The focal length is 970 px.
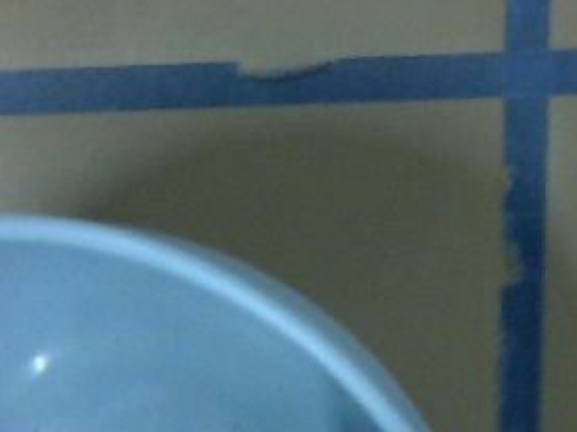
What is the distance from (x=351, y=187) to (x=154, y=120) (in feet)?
0.152

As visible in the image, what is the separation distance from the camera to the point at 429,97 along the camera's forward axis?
0.699 ft

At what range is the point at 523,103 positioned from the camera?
210 millimetres

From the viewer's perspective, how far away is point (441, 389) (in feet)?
0.723

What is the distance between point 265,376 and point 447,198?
5.7 cm

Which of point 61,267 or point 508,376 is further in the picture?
point 508,376

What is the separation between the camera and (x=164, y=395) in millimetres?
201

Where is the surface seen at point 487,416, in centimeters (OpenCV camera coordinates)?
(4.6, 4.6, 21.9)

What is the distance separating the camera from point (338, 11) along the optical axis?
21.4 centimetres

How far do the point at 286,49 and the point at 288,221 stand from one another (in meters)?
0.038

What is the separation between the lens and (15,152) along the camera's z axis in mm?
231

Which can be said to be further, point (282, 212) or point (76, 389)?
point (282, 212)

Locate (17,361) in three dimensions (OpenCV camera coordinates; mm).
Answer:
(-52, 29, 195)

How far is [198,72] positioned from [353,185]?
42mm

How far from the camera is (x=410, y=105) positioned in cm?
21.4

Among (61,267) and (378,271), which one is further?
(378,271)

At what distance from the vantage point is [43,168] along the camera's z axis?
0.231m

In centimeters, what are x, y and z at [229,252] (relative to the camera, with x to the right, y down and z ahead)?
(-1.3, 0.8, 22.5)

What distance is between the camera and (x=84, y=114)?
0.227m

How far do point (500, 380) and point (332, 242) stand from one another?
5.0 cm
